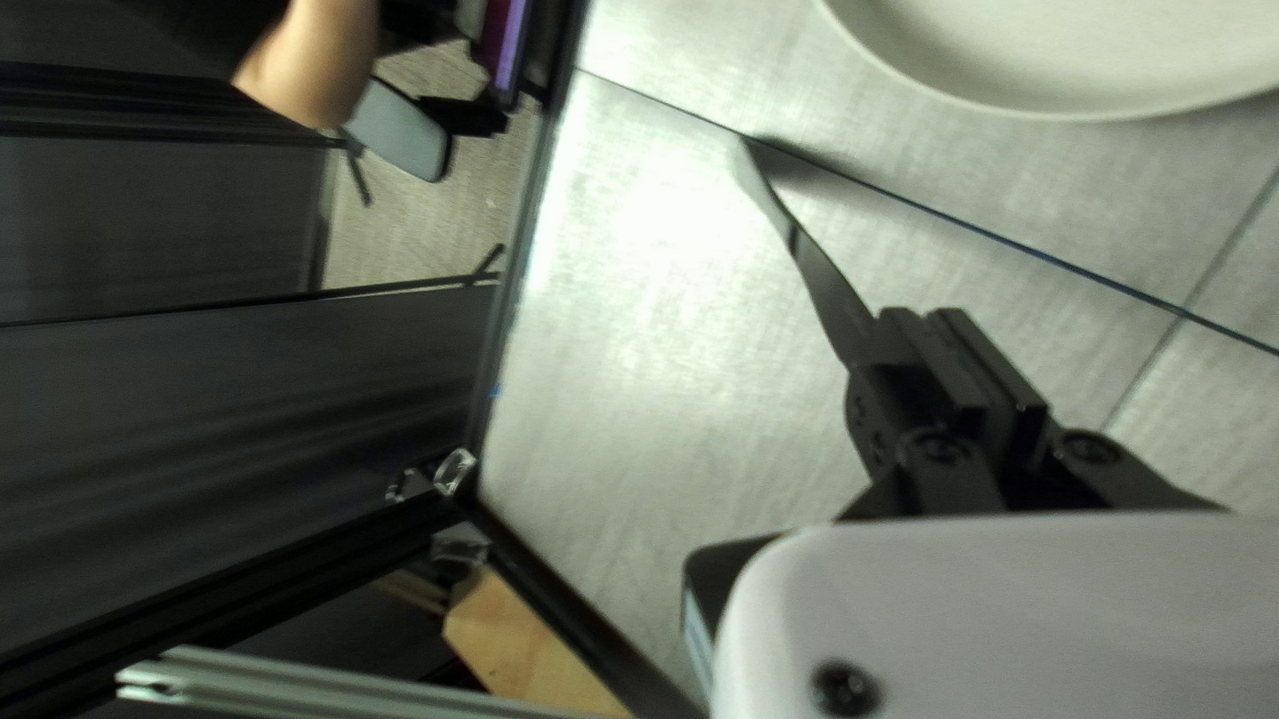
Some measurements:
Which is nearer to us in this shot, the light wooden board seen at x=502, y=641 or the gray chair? The light wooden board.
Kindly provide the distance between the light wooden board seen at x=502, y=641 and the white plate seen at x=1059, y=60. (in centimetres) 50.2 centimeters.
